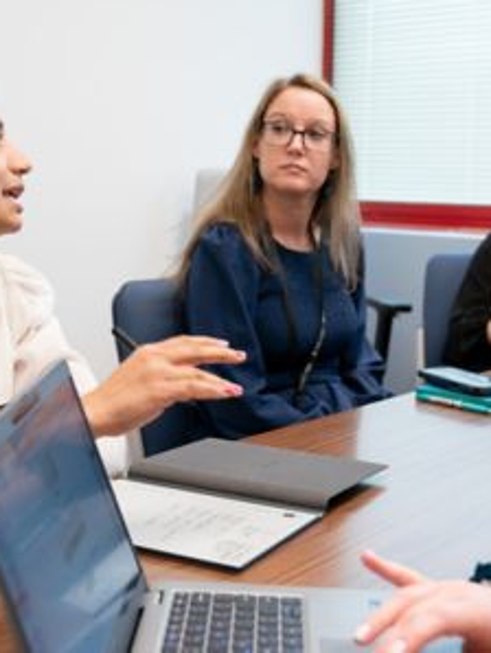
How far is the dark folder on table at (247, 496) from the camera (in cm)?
122.6
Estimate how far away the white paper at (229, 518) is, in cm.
114.0
